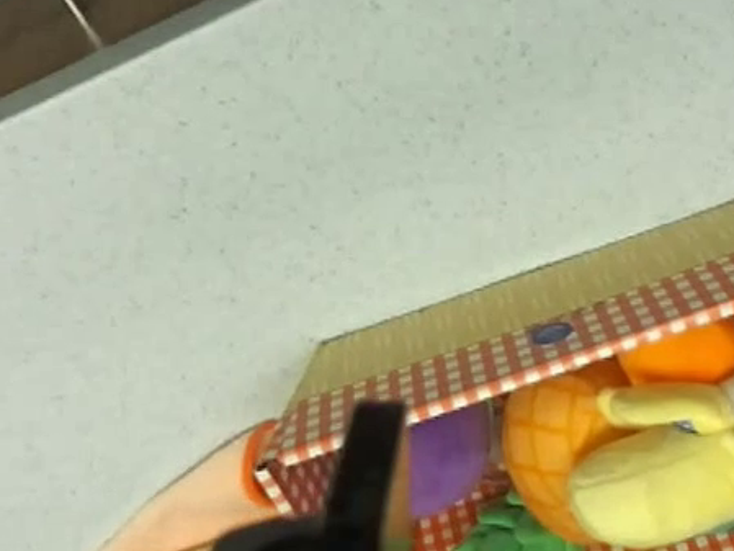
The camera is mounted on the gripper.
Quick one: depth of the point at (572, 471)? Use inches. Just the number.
20.2

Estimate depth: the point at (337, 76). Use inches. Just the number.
20.3

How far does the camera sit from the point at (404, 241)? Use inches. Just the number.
22.3

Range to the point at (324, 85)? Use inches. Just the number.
20.4

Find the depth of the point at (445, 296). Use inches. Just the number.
23.1

